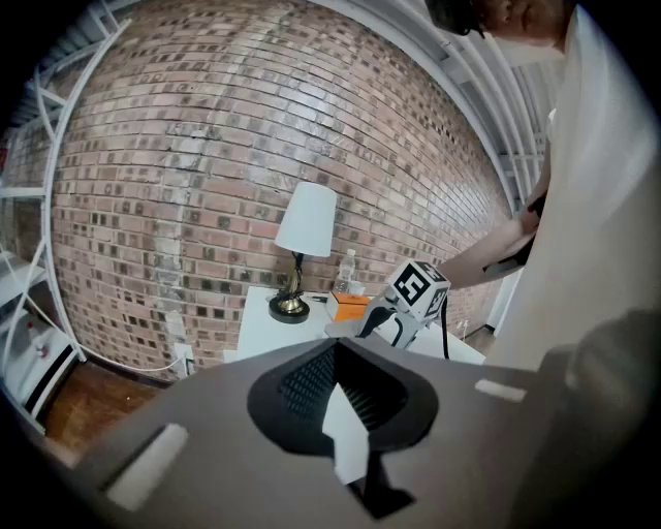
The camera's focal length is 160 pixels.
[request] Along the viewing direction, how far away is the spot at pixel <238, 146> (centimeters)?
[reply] 48.3cm or so.
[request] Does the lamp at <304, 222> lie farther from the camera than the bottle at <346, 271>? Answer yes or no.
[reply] No.
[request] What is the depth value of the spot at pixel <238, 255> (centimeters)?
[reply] Roughly 58.8cm.
